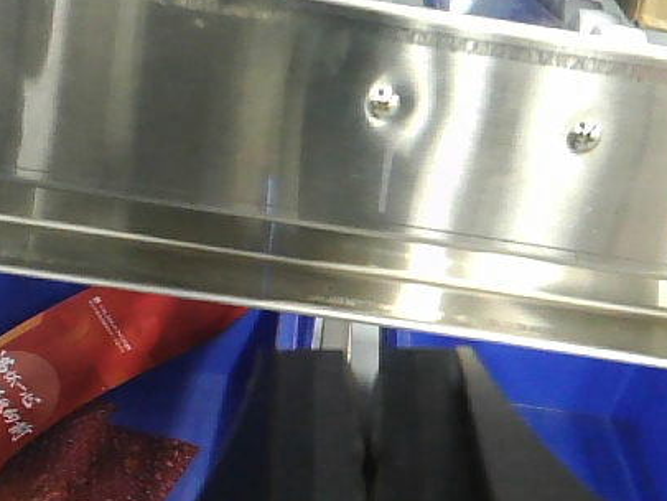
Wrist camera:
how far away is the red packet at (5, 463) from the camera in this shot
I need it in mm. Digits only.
796
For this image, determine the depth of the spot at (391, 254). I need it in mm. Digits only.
256
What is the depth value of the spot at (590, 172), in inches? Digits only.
9.2
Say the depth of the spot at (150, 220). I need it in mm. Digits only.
254
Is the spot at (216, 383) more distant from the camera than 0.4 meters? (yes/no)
yes
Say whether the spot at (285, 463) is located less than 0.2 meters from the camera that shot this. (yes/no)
yes
